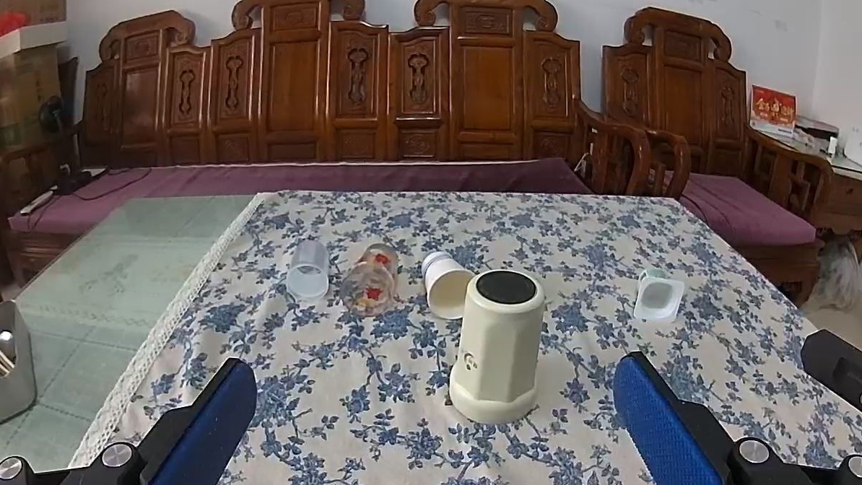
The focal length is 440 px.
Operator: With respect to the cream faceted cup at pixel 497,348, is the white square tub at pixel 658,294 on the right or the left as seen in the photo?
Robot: Right
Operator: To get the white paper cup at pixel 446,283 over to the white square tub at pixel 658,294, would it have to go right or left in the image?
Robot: Right
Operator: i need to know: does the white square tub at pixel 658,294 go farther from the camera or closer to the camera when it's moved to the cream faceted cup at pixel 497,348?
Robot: Closer
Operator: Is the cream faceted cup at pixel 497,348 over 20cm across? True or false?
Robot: False
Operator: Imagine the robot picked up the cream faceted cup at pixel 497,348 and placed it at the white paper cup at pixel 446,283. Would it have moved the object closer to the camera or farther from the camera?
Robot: Farther
